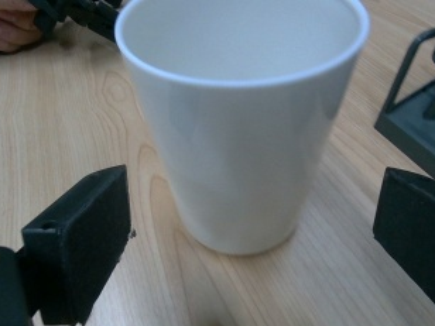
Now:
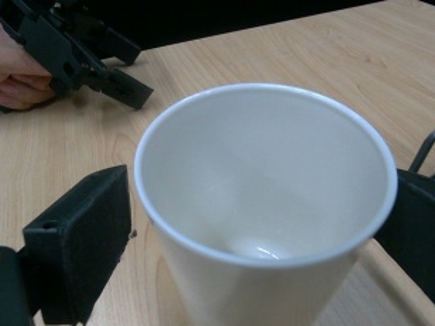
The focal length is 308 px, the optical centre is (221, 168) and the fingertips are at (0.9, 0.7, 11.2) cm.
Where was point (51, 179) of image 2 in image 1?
[43, 114]
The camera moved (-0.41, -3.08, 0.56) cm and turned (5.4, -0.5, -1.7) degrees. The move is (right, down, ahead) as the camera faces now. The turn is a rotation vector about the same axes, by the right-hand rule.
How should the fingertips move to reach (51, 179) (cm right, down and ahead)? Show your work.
Match in image 1: (43, 114)
Lens distortion: small
Without the rotation = (43, 114) rotated by (-5.4, 0.5, 1.7) degrees = (50, 139)
Shift in y = 139 − 179 = -40 px
Pixels from centre = 139 − 168 = -29 px
Depth = (focal length × move down − pixels from centre × move ahead) / shift = (308 × (-3.08) − (-29) × 0.56) / (-40) = (-948.64 − (-16.24)) / (-40) = -932.4 / (-40) = 23.3 cm
Right of the camera = (x − centre x) × depth / focal length = (51 − 221) × 23.3 / 308 = -12.9 cm
Down from the camera = (y − centre y) × depth / focal length = (179 − 168) × 23.3 / 308 = 0.8 cm
Offset = (right, down, depth) − fingertips = (-12.9, 0.8, 23.3) − (0.9, 0.7, 11.2) = (-13.8, 0.1, 12.1) cm
If I closed now, would that point be between the fingertips? no
